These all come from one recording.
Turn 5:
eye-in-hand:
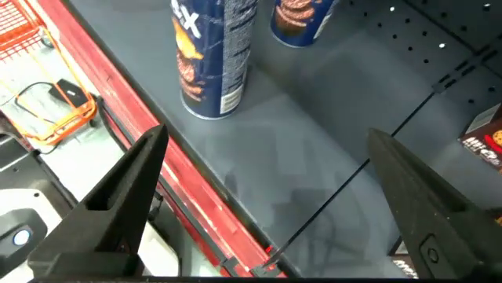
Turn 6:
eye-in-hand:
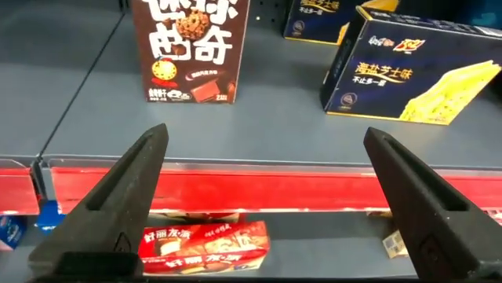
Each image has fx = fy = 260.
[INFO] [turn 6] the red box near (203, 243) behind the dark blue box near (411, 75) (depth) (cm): 21.4
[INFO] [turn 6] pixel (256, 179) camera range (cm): 22.7
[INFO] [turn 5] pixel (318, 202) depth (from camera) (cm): 24.7
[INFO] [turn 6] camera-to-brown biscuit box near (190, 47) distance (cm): 22.2
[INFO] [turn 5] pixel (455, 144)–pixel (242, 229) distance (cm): 25.9
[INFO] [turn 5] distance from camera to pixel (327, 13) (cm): 28.0
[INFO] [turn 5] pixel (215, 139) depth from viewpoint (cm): 26.1
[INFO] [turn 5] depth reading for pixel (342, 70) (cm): 32.0
